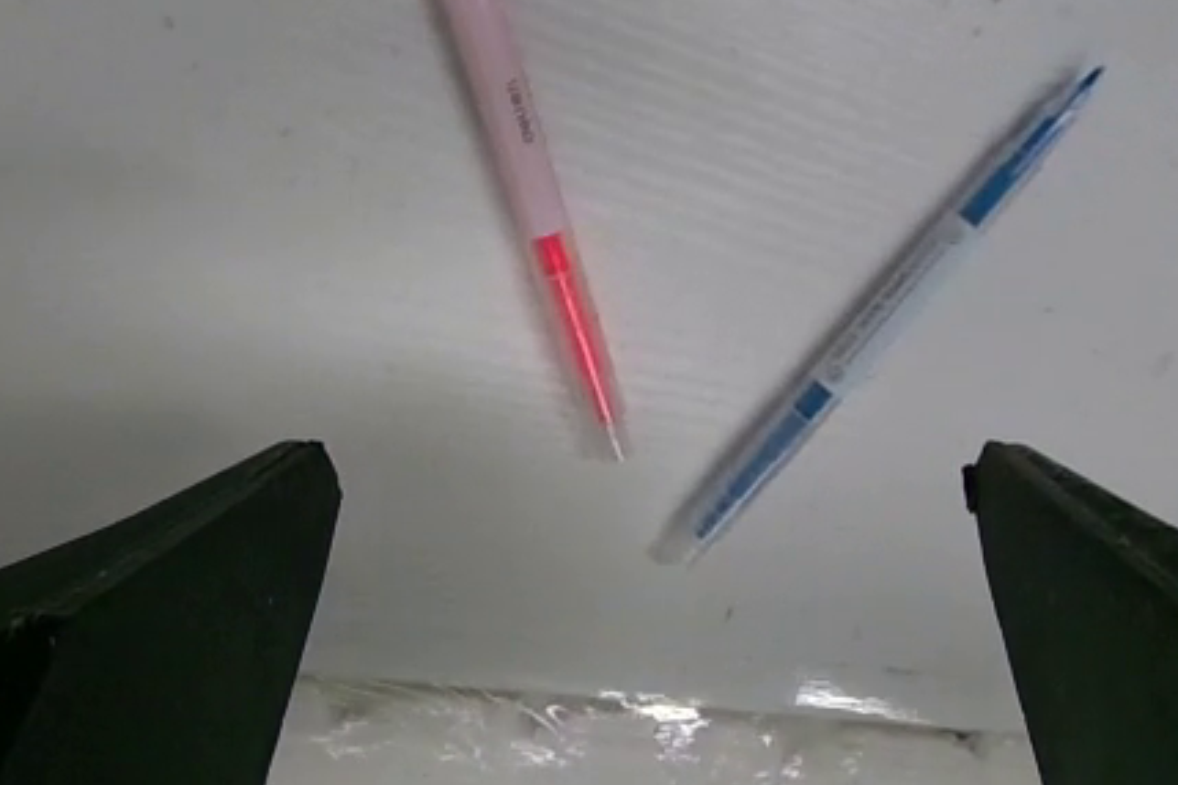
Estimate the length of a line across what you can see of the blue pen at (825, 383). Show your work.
Physical span ~ 14.8 cm
Endpoints: (674, 561), (1093, 69)
Span in pixels = sqrt((1093 - 674)**2 + (561 - 69)**2) = 646 px
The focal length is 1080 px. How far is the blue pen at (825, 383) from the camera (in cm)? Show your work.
Depth = focal length * physical span / span in pixels = 1080 * 14.8 / 646 = 24.7 cm
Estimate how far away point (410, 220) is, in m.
0.21
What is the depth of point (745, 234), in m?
0.23
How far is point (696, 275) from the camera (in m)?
0.23
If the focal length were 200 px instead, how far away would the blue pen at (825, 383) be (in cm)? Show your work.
Depth = focal length * physical span / span in pixels = 200 * 14.8 / 646 = 4.6 cm
